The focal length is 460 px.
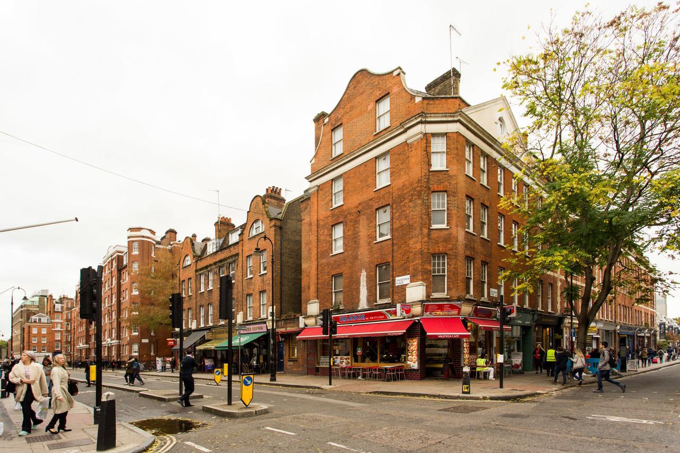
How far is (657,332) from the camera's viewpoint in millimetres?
66000

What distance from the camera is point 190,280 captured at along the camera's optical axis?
4606 cm

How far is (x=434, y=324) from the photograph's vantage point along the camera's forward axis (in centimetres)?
2089

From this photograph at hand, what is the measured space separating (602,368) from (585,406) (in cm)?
403

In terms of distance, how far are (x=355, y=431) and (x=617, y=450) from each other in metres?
4.75

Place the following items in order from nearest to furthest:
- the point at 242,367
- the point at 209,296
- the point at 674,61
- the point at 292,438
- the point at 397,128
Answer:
the point at 292,438 → the point at 674,61 → the point at 397,128 → the point at 242,367 → the point at 209,296

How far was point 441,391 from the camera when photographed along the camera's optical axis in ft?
53.5

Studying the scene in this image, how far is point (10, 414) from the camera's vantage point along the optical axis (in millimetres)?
14594

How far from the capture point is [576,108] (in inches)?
839

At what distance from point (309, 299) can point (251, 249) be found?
27.8 feet

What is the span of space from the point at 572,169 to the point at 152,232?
57714 millimetres

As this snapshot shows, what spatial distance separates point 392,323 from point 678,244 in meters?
12.3

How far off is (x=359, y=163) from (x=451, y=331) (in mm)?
11405

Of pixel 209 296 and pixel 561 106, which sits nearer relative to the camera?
pixel 561 106

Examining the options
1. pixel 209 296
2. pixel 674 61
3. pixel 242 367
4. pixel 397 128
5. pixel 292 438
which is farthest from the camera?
pixel 209 296

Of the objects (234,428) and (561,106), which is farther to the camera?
(561,106)

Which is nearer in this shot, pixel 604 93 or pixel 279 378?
pixel 604 93

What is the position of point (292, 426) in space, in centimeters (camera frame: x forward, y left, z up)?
(1051, 108, -454)

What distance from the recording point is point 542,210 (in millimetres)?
21484

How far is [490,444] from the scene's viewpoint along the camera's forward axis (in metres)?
8.25

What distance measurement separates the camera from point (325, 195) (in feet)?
97.8

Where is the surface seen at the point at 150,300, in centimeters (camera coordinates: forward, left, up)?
(6069, 2481, -974)

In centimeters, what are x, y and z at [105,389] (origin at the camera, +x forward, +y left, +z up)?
(2317, 1170, -816)
